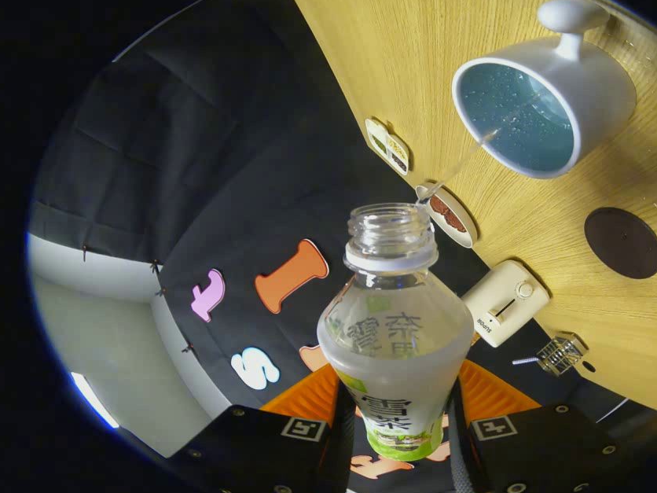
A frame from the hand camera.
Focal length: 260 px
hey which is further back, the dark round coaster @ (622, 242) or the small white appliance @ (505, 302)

small white appliance

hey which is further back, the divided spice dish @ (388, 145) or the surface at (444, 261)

surface at (444, 261)

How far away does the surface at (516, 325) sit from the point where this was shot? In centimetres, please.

34.9

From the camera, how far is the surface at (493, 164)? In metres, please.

0.280

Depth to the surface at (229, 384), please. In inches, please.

40.5

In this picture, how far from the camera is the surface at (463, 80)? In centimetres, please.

9.6

